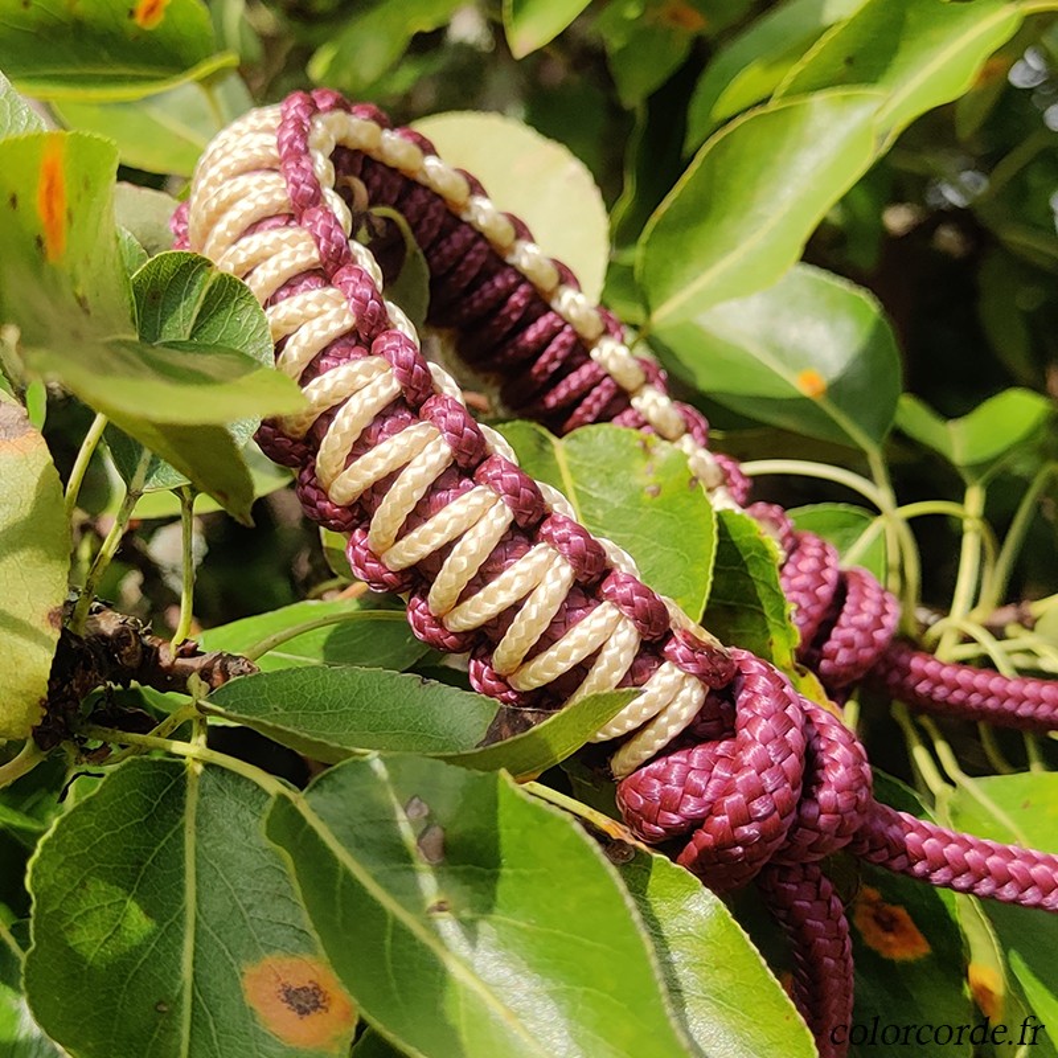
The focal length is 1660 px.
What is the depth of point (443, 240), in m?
0.179
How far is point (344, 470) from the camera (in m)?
0.145
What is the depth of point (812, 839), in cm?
14.7
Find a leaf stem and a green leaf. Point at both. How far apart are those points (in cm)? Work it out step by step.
Leaf stem: pixel (189, 755), depth: about 14.7 cm
Green leaf: pixel (405, 718), depth: about 14.4 cm
Offset in the image plane: about 2.0 cm
Depth offset = 14.7 - 14.4 = 0.3 cm
Total distance = sqrt(offset in the image plane^2 + depth offset^2) = sqrt(2.0^2 + 0.3^2) = 2.0 cm
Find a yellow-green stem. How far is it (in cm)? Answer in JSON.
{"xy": [185, 565], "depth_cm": 15.9}
